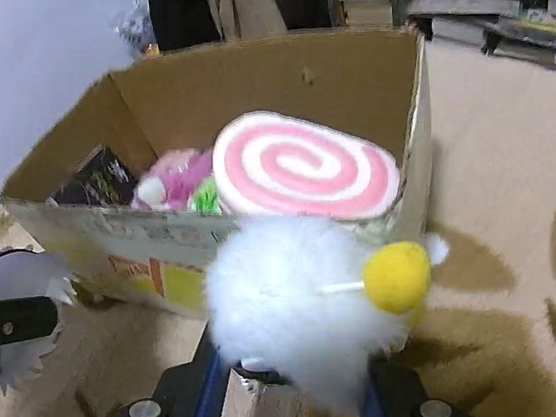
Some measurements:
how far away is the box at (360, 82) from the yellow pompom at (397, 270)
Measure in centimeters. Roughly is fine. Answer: 19 cm
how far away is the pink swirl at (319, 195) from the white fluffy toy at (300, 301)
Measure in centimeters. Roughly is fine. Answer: 7 cm
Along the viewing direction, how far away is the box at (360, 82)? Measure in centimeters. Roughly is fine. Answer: 25 cm
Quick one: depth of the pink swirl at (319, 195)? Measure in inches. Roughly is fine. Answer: 6 in
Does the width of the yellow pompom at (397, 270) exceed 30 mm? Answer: no
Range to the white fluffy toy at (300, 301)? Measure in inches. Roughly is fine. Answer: 4 in
